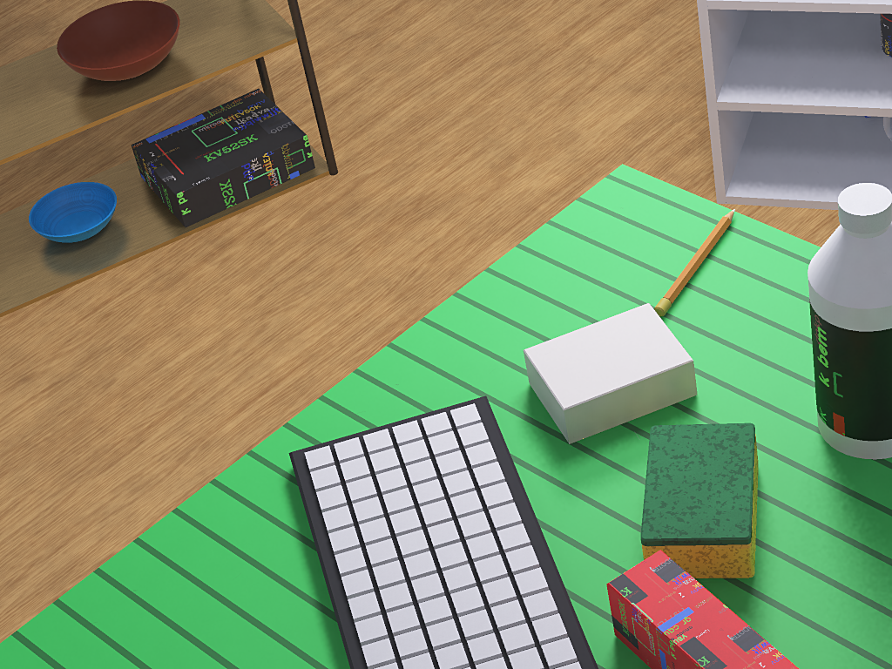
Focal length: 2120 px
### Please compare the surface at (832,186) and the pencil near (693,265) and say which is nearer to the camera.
The pencil near (693,265).

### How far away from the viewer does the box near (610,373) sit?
1.32m.

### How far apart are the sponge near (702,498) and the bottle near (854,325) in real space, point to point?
0.13m.

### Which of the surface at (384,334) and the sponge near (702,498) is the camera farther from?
The surface at (384,334).

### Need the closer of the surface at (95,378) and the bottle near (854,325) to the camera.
The bottle near (854,325).

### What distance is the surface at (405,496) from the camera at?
1.28m.

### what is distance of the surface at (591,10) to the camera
3.25m.

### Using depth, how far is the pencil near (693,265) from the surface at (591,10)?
1.89m.

